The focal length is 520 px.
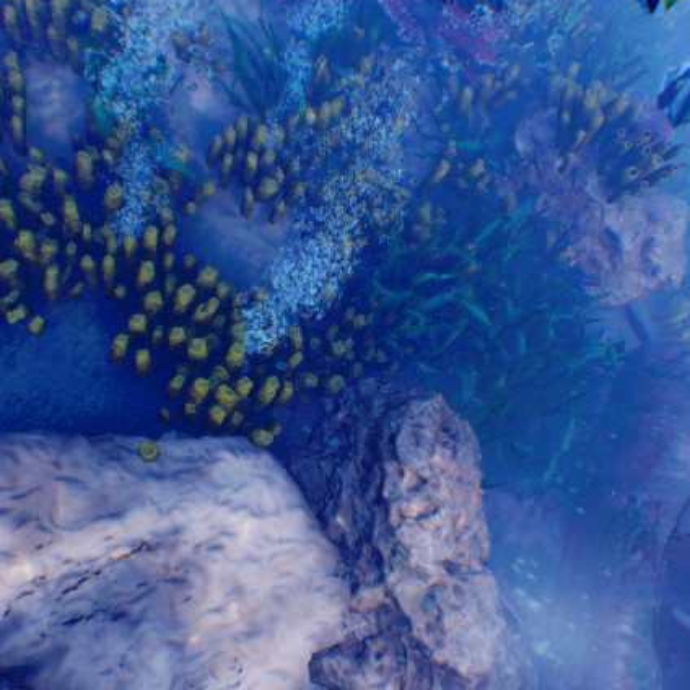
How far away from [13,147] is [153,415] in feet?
9.56

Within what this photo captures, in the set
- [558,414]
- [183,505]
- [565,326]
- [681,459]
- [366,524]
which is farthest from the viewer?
[565,326]

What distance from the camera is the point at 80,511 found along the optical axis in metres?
3.40

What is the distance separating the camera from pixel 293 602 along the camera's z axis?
3803 millimetres

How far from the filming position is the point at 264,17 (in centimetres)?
713

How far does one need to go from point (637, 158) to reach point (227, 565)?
6566 mm

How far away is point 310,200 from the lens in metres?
6.10

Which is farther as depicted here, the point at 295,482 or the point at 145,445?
the point at 295,482

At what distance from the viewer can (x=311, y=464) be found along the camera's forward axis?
4.64 m

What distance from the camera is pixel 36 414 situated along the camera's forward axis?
13.9 ft

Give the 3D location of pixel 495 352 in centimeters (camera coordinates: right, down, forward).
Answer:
(174, 10, 605)

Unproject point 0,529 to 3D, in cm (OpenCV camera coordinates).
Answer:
(-214, 115, 313)

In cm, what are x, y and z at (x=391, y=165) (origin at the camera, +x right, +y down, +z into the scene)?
(61, -235, 706)

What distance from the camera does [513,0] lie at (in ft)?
24.7

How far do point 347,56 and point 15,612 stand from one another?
701 centimetres

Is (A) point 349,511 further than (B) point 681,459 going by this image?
No

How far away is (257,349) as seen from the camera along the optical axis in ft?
15.6

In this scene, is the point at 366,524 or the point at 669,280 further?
the point at 669,280

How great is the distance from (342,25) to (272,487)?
542 cm

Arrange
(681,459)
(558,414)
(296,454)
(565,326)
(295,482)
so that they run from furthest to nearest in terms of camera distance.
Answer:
(565,326)
(558,414)
(681,459)
(296,454)
(295,482)

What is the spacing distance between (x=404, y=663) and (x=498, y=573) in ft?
6.09

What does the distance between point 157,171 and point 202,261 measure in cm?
97

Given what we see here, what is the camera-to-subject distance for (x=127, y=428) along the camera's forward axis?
4.47m
